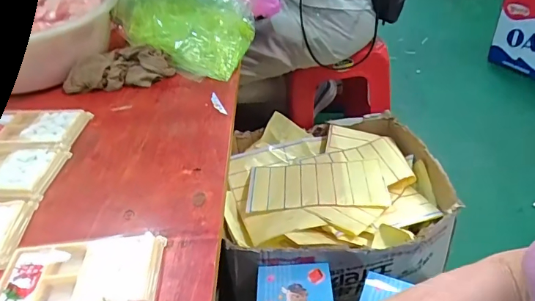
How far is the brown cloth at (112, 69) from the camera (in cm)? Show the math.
Edge pixels: (63, 82), (175, 69)
Real span ≈ 16.5 cm
Span in the image = √((175 - 63)² + (82 - 69)²) = 113 px
Focal length ≈ 420 px
Depth = focal length · real span / span in the image = 420 · 16.5 / 113 = 61.3 cm
